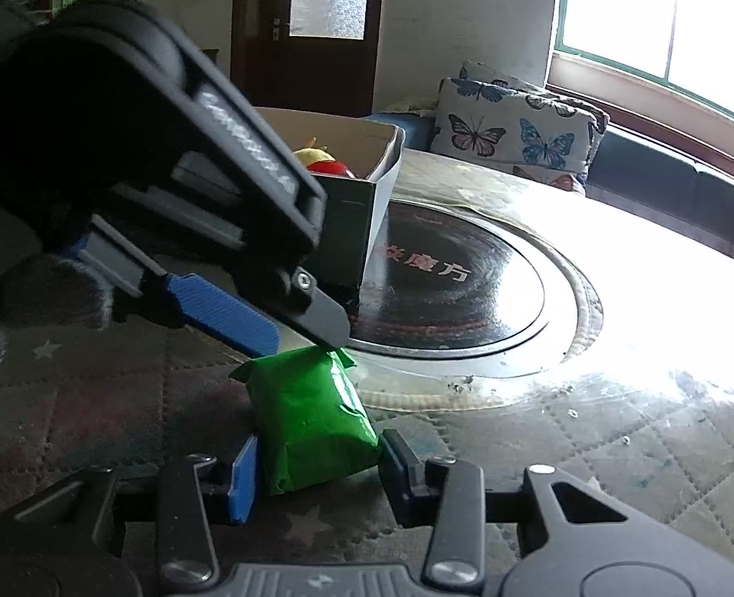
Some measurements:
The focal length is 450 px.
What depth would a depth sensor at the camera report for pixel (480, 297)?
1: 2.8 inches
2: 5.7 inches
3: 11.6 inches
3
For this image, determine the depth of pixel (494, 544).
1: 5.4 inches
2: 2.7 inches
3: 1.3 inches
1
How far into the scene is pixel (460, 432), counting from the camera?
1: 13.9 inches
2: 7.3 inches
2
